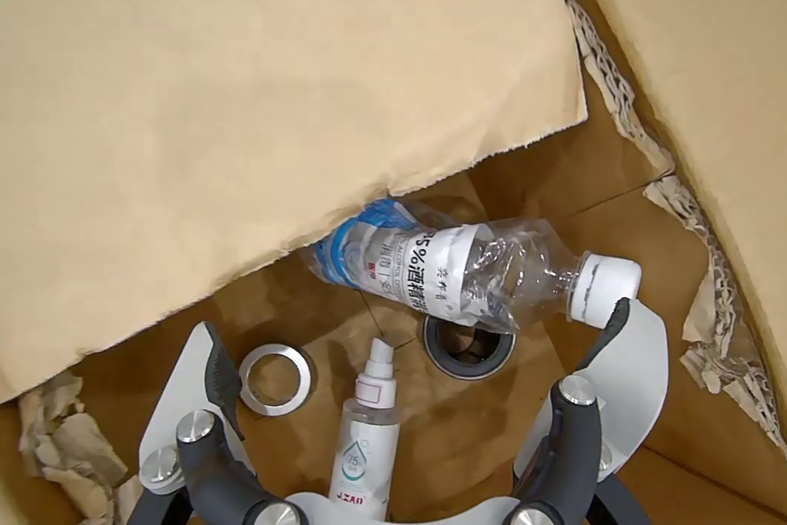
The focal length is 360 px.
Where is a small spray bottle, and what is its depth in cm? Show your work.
Pixel: (365, 429)
Opposite edges: (341, 423), (399, 432)
Apparent size = sqrt((399 - 341)^2 + (432 - 423)^2) = 59 px
True size ≈ 3.6 cm
Depth = focal length * true size / apparent size = 360 * 3.6 / 59 = 22.0 cm
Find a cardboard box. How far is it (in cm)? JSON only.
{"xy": [705, 58], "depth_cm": 10.6}
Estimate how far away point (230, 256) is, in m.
0.106
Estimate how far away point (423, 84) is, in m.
0.108
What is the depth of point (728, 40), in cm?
10.6
